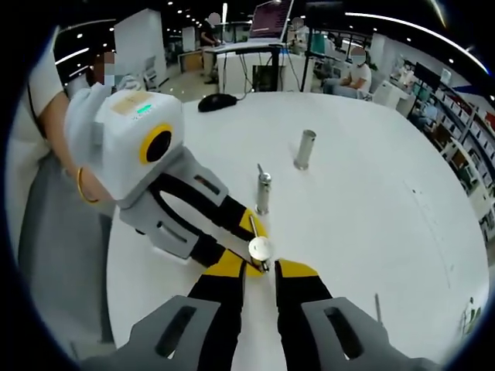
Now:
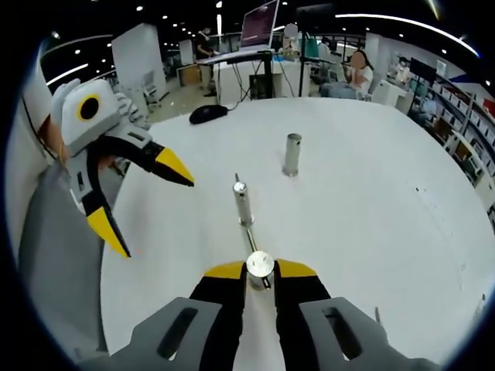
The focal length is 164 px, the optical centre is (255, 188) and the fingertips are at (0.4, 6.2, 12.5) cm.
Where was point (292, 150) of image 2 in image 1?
[306, 146]
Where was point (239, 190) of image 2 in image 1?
[264, 181]
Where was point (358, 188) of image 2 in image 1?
[362, 186]
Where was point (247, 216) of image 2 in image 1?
[264, 205]
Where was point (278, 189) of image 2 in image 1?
[290, 181]
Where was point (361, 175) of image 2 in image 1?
[365, 174]
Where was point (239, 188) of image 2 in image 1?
[264, 179]
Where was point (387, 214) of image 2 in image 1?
[386, 212]
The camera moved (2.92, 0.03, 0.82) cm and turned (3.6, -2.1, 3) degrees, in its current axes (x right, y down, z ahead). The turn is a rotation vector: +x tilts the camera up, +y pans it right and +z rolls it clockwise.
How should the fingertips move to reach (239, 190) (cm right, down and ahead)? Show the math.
Match in image 1: (264, 181)
Lens distortion: small
Without the rotation = (264, 181) rotated by (-3.6, 2.1, -3) degrees = (270, 191)
Disparity in x = 270 − 239 = 31 px
Pixels from centre = 270 − 255 = 15 px
Depth = (focal length × move right − pixels from centre × move ahead) / disparity = (164 × 2.92 − 15 × 0.82) / 31 = (478.88 − 12.3) / 31 = 466.58 / 31 = 15.1 cm
Right of the camera = (x − centre x) × depth / focal length = (239 − 255) × 15.1 / 164 = -1.5 cm
Down from the camera = (y − centre y) × depth / focal length = (190 − 188) × 15.1 / 164 = 0.2 cm
Offset = (right, down, depth) − fingertips = (-1.5, 0.2, 15.1) − (0.4, 6.2, 12.5) = (-1.9, -6.0, 2.6) cm
Between the fingers? no
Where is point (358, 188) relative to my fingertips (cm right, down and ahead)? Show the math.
Match in image 1: (362, 186)
Lens distortion: too large to triangulate
Estimated depth ≈ 22.7 cm
Right of the camera ≈ 16.6 cm
Down from the camera ≈ -0.1 cm
Offset = (right, down, depth) − fingertips = (16.6, -0.1, 22.7) − (0.4, 6.2, 12.5) = (16.2, -6.3, 10.2) cm
Between the fingers? no
